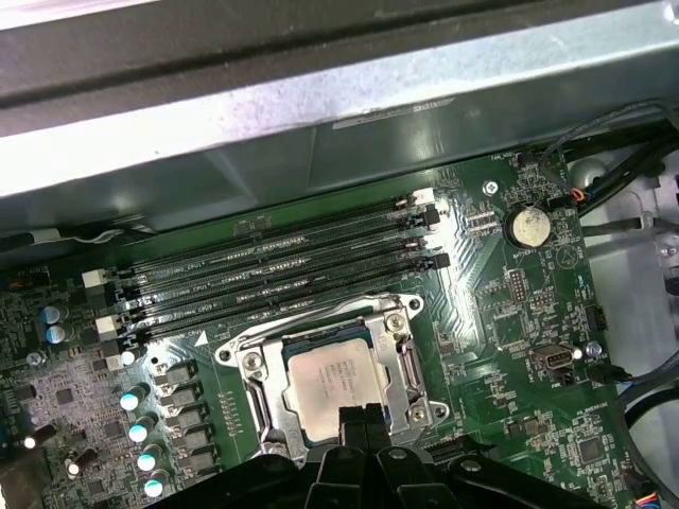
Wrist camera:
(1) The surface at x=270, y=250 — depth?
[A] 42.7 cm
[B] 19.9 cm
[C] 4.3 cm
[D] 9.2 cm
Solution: B
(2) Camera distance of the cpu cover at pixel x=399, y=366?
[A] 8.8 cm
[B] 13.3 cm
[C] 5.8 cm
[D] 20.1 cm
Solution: D
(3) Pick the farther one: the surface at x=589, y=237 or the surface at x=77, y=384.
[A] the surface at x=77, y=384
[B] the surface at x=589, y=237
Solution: B
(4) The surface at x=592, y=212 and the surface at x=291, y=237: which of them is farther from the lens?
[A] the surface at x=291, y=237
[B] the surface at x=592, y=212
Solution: B
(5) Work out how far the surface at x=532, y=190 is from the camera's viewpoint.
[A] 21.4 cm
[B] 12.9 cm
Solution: A
